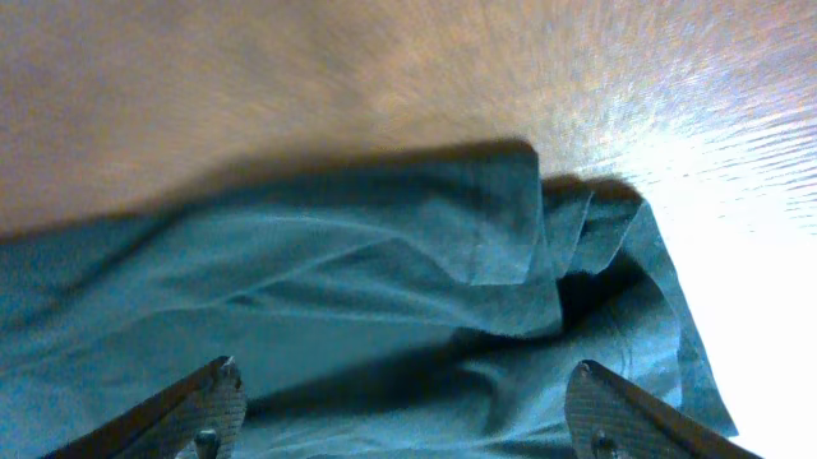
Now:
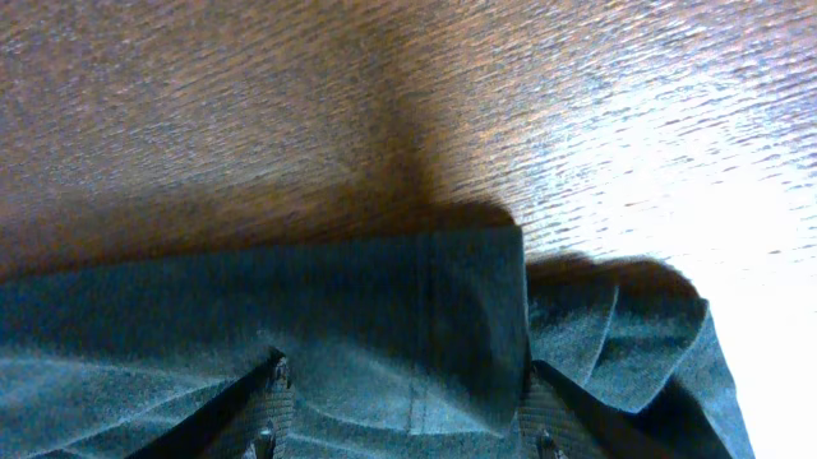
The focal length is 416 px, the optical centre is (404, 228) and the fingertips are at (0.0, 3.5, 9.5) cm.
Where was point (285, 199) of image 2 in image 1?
[405, 134]
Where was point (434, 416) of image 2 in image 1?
[488, 260]
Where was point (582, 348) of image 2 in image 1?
[572, 222]
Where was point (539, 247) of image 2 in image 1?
[550, 169]
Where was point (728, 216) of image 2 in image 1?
[656, 151]
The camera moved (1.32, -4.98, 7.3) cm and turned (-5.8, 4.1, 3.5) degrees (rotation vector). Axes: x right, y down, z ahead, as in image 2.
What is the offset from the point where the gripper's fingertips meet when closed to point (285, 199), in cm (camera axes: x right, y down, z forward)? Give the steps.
Match in image 1: (405, 134)
Lens distortion: small
With the camera's turn undone = (405, 134) rotated by (5.8, -4.1, -3.5) degrees = (368, 89)
Disparity in y = 89 − 199 = -110 px
Pixels from centre = 89 − 228 = -139 px
Depth = (focal length × move down − pixels from centre × move ahead) ÷ disparity = (416 × (-4.98) − (-139) × 7.3) ÷ (-110) = (-2071.68 − (-1014.7)) ÷ (-110) = -1056.98 ÷ (-110) = 9.6 cm
Right of the camera = (x − centre x) × depth ÷ focal length = (285 − 404) × 9.6 ÷ 416 = -2.7 cm
Down from the camera = (y − centre y) × depth ÷ focal length = (199 − 228) × 9.6 ÷ 416 = -0.7 cm
Offset = (right, down, depth) − fingertips = (-2.7, -0.7, 9.6) − (0.0, 3.5, 9.5) = (-2.7, -4.2, 0.1) cm
Between the fingers? no
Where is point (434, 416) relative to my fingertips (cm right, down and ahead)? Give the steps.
Match in image 1: (488, 260)
Lens distortion: small
With the camera's turn undone = (488, 260) rotated by (5.8, -4.1, -3.5) degrees = (458, 213)
Disparity in y = 213 − 416 = -203 px
Pixels from centre = 213 − 228 = -15 px
Depth = (focal length × move down − pixels from centre × move ahead) ÷ disparity = (416 × (-4.98) − (-15) × 7.3) ÷ (-203) = (-2071.68 − (-109.5)) ÷ (-203) = -1962.18 ÷ (-203) = 9.7 cm
Right of the camera = (x − centre x) × depth ÷ focal length = (434 − 404) × 9.7 ÷ 416 = 0.7 cm
Down from the camera = (y − centre y) × depth ÷ focal length = (416 − 228) × 9.7 ÷ 416 = 4.4 cm
Offset = (right, down, depth) − fingertips = (0.7, 4.4, 9.7) − (0.0, 3.5, 9.5) = (0.7, 0.9, 0.2) cm
Between the fingers? yes
